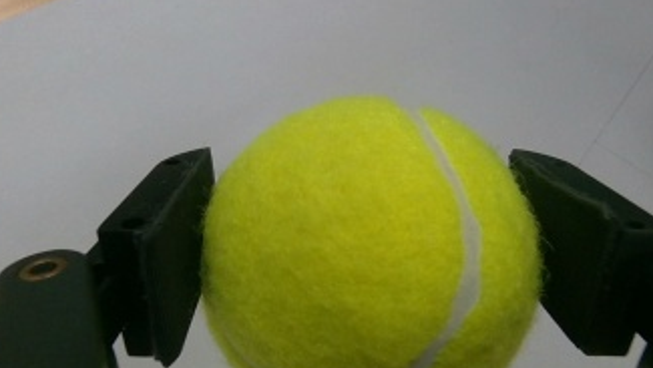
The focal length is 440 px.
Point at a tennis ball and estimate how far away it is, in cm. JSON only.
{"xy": [374, 262], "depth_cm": 7.3}
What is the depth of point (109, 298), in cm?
7.5
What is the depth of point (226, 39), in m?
0.27
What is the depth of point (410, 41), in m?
0.29
